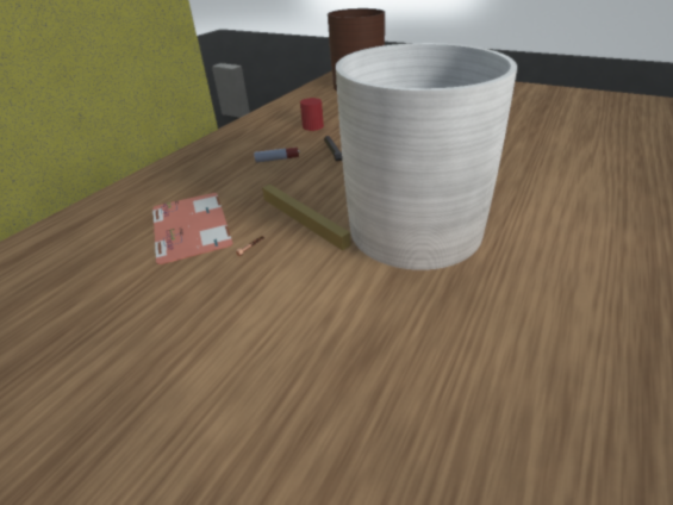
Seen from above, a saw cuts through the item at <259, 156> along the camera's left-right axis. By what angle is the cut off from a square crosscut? 82 deg
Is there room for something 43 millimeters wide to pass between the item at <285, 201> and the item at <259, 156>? yes
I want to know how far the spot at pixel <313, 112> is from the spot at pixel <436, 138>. 281 millimeters
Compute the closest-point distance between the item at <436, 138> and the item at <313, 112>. 168 millimeters
